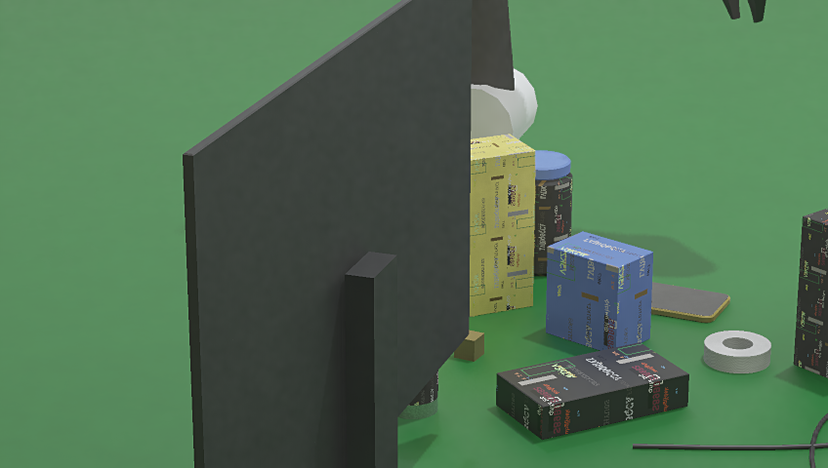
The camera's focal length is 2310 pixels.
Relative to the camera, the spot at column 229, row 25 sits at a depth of three hundred sixty-four centimetres.
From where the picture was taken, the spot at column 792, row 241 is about two hundred seventy-four centimetres away.
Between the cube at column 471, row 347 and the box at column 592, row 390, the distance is nineteen centimetres.
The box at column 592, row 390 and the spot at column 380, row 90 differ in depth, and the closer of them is the spot at column 380, row 90.
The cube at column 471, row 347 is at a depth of two hundred forty centimetres.
